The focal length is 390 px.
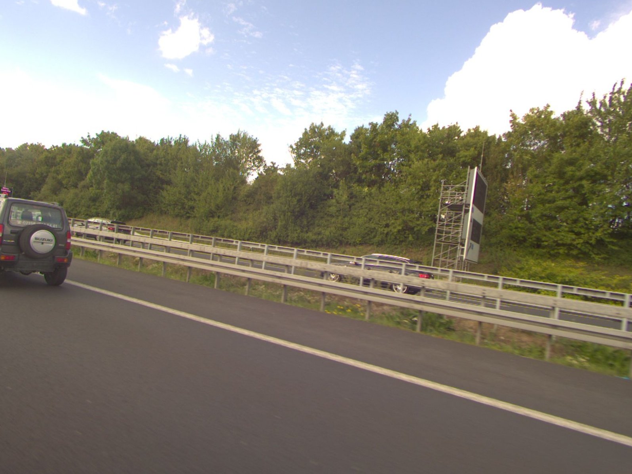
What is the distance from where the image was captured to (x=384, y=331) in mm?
8257

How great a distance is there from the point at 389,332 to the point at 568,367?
10.4 feet

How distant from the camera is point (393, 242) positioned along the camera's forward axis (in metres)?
33.2

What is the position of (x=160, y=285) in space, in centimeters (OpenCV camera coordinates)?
(-432, 128, 1062)

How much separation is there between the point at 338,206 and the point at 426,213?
840 centimetres

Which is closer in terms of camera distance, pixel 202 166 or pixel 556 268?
pixel 556 268

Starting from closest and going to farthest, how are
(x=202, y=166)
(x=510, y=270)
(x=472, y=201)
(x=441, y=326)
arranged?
(x=441, y=326), (x=472, y=201), (x=510, y=270), (x=202, y=166)

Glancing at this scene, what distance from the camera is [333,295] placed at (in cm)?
1270

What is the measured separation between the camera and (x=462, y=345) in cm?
782

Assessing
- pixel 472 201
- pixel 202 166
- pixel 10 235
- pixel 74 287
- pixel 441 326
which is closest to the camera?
pixel 10 235

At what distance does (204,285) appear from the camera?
13108mm

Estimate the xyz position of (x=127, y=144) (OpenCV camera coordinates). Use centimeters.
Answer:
(-2332, -1096, 4758)

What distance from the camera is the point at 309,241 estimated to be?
116ft

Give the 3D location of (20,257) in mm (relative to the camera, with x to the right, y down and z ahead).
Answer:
(-4983, 332, 6381)

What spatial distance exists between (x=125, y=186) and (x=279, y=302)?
138ft

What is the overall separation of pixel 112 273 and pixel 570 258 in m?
29.0

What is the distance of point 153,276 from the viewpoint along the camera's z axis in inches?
482

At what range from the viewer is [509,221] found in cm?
3046

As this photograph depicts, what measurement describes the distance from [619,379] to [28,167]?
79.8m

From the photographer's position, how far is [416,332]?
9178 mm

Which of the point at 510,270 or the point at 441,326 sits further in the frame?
the point at 510,270

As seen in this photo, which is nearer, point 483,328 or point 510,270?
point 483,328

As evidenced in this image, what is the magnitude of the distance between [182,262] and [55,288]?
17.0 ft
